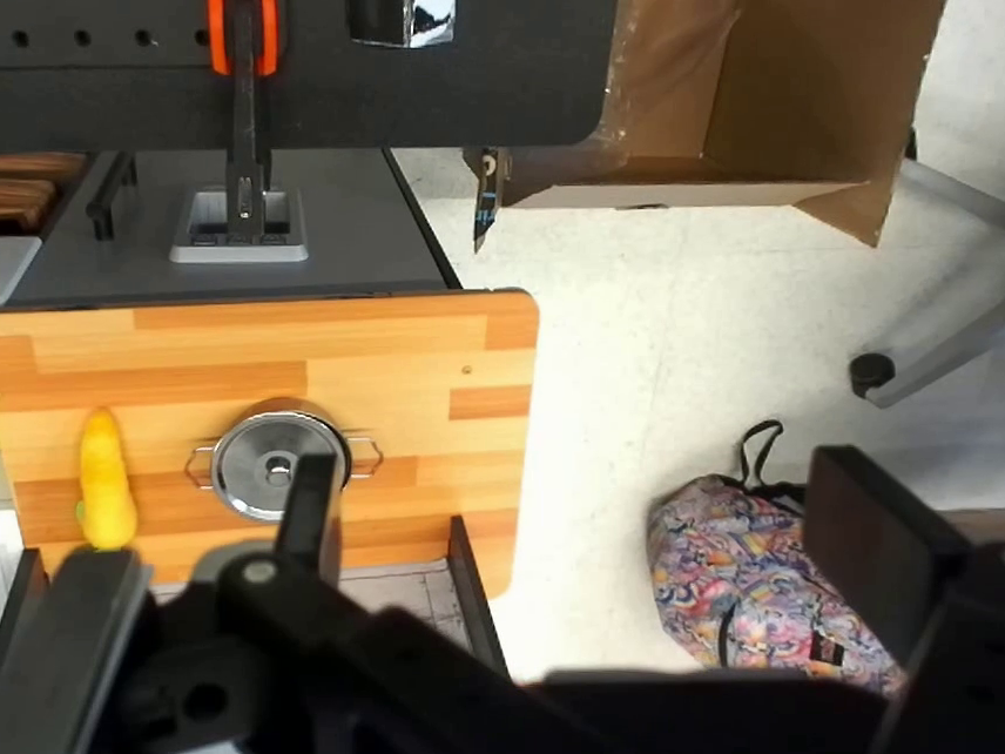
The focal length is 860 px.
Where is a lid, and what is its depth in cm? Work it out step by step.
Pixel: (255, 463)
Edges: (215, 494), (339, 431)
Size in the image = sqrt((339 - 215)^2 + (494 - 431)^2) = 139 px
Real size: about 10.3 cm
Distance from the camera = focal length * real size / size in the image = 860 * 10.3 / 139 = 63.7 cm
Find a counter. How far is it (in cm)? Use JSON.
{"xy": [396, 349], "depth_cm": 63.0}
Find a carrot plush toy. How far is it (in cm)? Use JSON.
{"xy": [105, 472], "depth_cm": 61.0}
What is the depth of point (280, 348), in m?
0.616
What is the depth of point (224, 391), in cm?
62.6
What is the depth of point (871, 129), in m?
0.846
